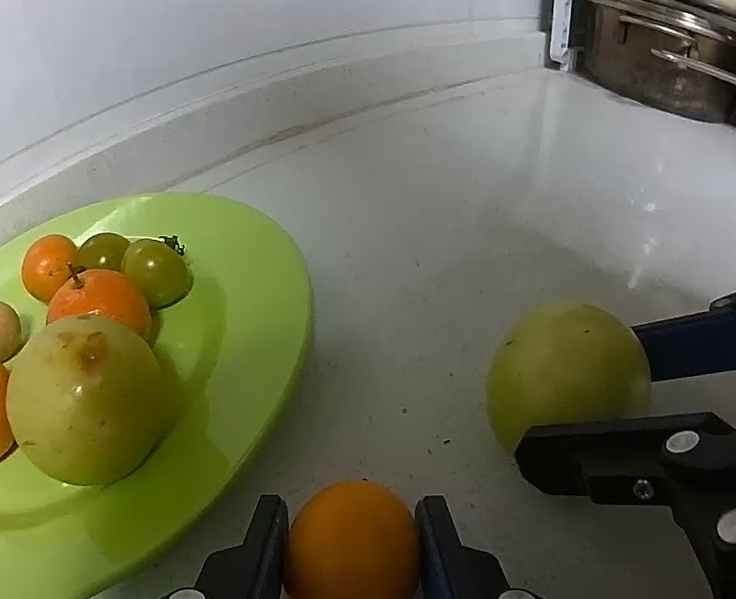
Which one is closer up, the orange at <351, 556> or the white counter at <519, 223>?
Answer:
the orange
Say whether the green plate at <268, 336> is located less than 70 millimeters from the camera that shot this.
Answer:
no
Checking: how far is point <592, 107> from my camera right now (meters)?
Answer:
0.419 meters
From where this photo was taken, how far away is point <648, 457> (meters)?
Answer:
0.086 meters
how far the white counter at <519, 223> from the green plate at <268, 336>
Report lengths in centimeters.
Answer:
14.7 centimeters
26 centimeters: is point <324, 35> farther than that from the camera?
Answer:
yes
